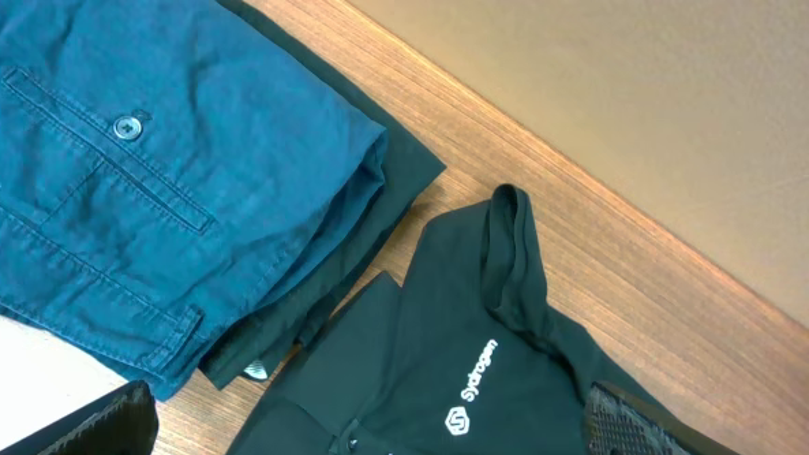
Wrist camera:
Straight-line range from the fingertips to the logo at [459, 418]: 32.7cm.
